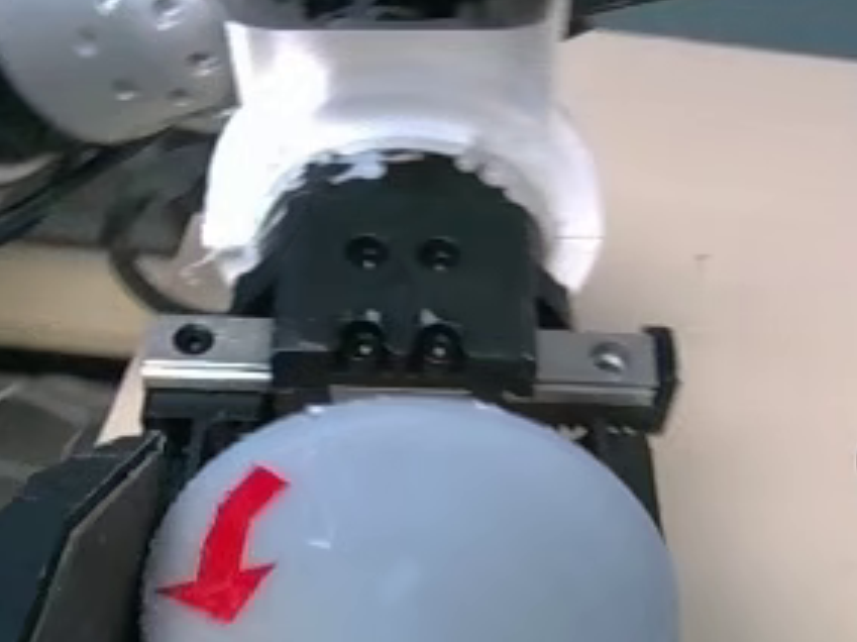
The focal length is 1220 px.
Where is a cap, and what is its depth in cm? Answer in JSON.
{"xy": [404, 604], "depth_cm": 11.1}
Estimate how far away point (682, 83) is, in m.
0.665
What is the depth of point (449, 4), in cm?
16.6
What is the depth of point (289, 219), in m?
0.192
